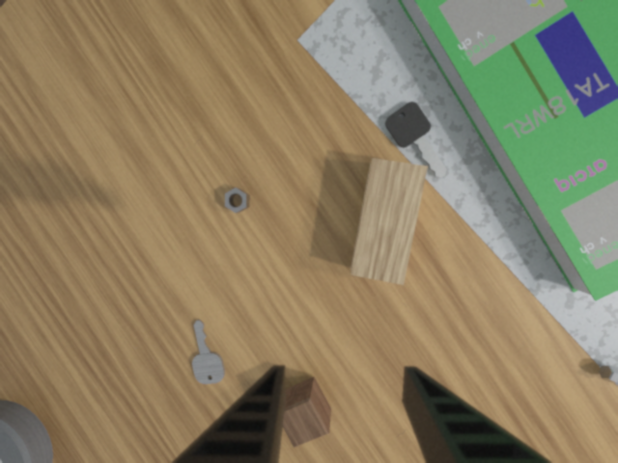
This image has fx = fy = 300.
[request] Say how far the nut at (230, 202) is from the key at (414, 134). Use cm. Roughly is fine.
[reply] 14
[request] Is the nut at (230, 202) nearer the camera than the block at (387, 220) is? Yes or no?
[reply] no
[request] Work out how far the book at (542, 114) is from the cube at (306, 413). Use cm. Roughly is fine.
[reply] 24
